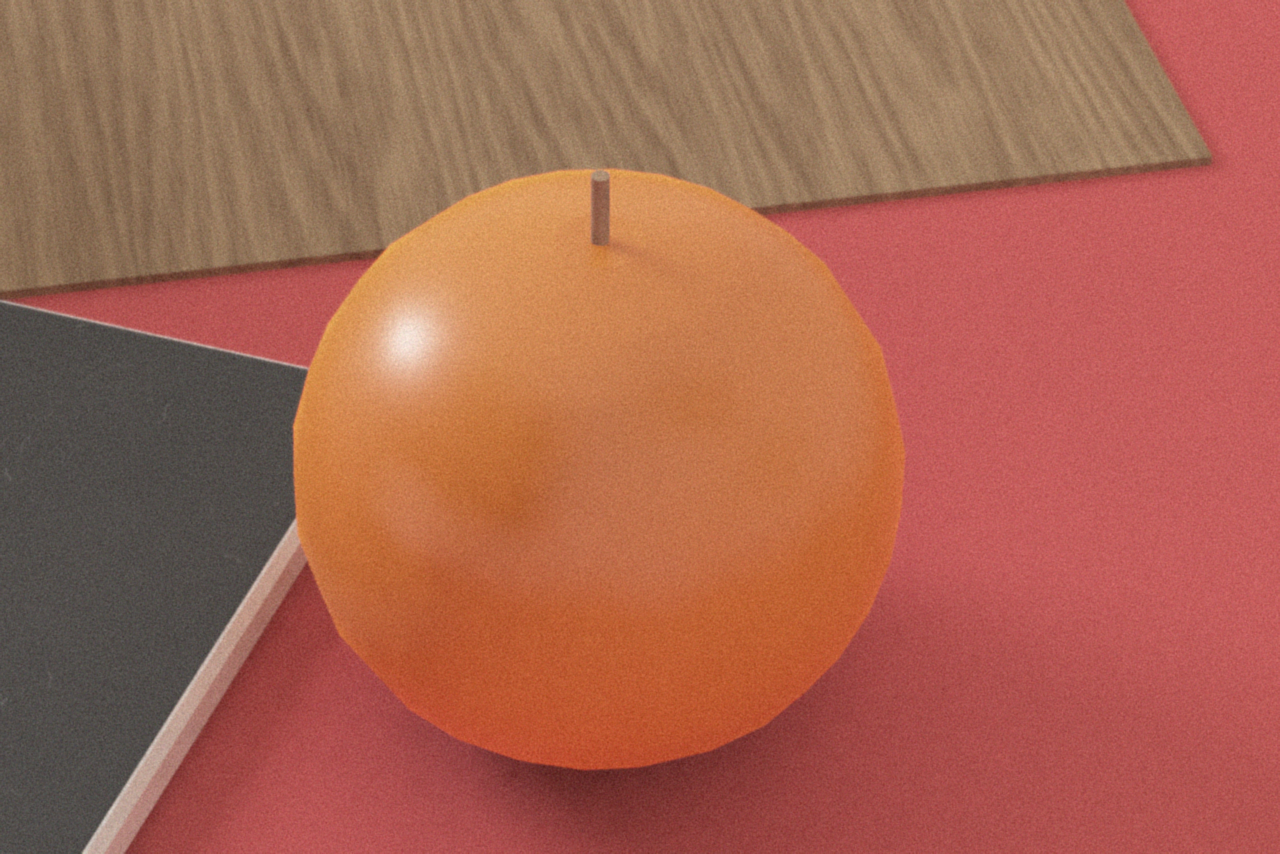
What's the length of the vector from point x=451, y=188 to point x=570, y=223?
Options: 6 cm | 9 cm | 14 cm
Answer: 14 cm
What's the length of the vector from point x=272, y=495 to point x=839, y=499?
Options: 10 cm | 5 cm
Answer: 10 cm
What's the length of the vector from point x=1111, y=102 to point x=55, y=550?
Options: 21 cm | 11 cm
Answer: 21 cm
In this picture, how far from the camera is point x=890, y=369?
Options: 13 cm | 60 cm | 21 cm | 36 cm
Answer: 60 cm
